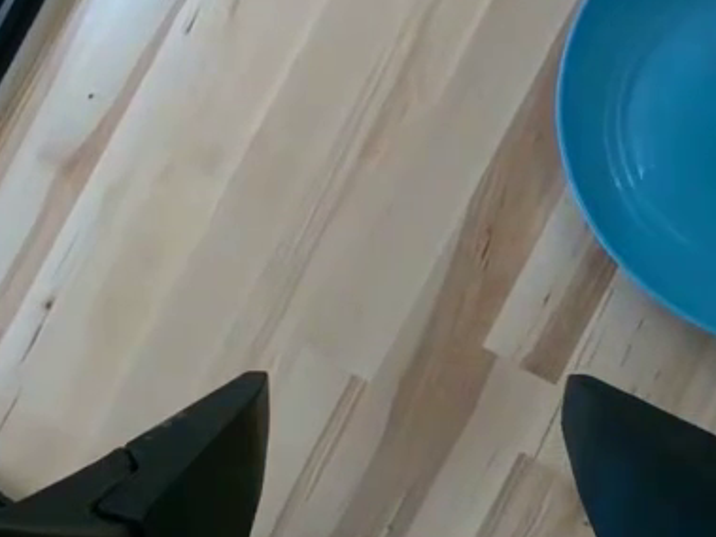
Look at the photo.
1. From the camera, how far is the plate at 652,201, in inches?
12.4 inches.
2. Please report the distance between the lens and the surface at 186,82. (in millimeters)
392 millimeters.
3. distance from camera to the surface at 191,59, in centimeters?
39.4 centimeters.
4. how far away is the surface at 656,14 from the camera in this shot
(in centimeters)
33.4 centimeters.
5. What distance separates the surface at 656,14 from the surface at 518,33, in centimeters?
7.3 centimeters.
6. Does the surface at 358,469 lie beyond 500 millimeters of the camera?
Nope.
